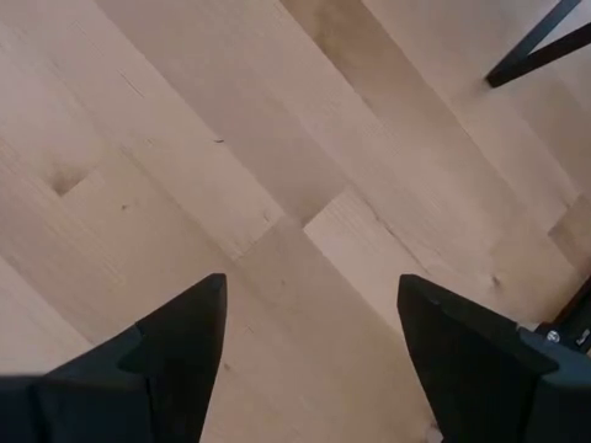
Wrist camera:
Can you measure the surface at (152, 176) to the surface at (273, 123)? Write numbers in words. Nine centimetres.
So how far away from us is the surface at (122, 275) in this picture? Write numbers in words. Twenty-four centimetres.
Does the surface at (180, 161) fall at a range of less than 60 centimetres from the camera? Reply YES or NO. YES.
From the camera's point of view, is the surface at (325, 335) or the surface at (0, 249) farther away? The surface at (325, 335).
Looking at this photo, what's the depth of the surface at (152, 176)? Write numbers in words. Twenty-five centimetres.
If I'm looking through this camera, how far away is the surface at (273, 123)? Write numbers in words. Twenty-seven centimetres.
